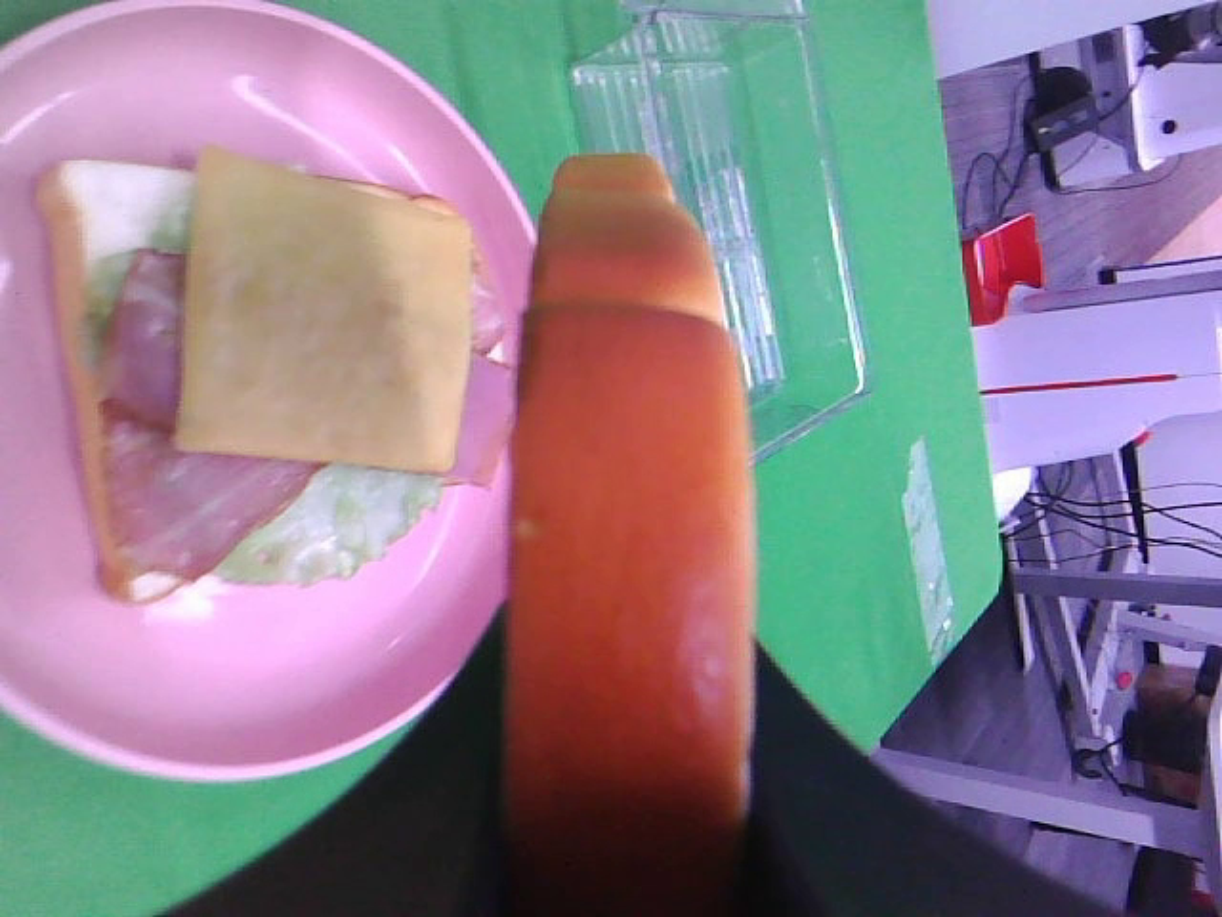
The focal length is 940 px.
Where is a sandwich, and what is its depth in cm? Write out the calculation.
Position in the image: (281, 333)
Endpoints: (68, 390), (503, 325)
Size in pixels = √((503 − 68)² + (390 − 325)²) = 440 px
True size ≈ 13.1 cm
Depth = focal length × true size ÷ size in pixels = 940 × 13.1 ÷ 440 = 28.0 cm
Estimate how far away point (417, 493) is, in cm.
29.2
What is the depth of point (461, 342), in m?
0.304
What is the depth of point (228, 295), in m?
0.249
